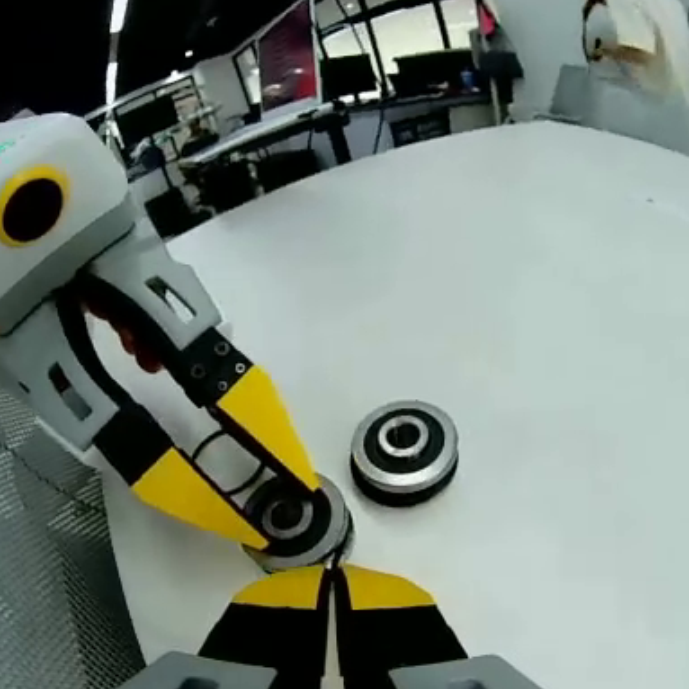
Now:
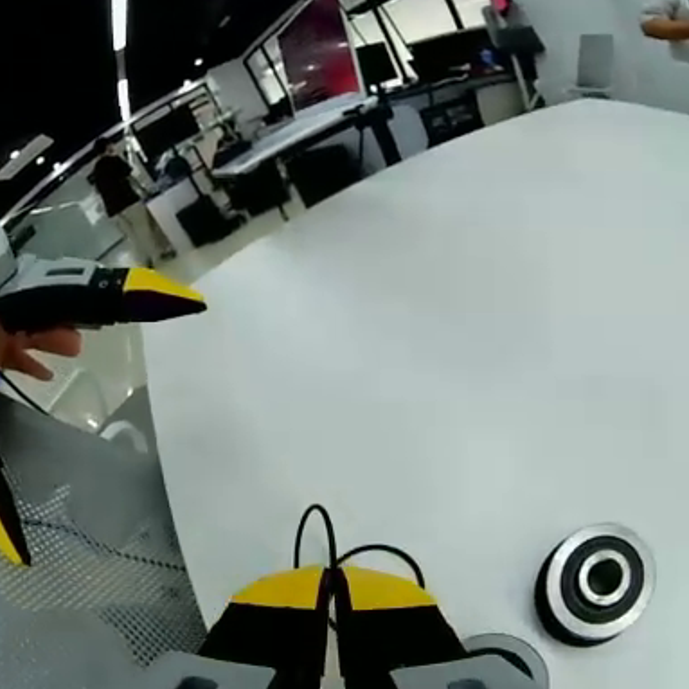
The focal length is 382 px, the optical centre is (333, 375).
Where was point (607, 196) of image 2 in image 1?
[515, 194]
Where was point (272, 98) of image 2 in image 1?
[254, 97]
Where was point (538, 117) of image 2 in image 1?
[487, 133]
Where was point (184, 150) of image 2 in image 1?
[161, 140]
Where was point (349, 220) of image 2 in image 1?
[286, 207]
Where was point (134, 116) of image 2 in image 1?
[118, 100]
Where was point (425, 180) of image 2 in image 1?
[360, 179]
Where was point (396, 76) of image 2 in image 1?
[375, 88]
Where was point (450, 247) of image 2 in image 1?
[359, 228]
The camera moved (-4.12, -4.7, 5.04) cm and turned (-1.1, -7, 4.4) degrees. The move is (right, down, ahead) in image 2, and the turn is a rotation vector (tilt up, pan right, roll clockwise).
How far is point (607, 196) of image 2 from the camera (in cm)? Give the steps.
In image 1: (515, 194)
Lens distortion: too large to triangulate
Estimated depth ≈ 26.6 cm
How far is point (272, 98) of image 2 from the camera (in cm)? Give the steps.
In image 1: (254, 97)
Lens distortion: too large to triangulate
Estimated depth ≈ 412.6 cm
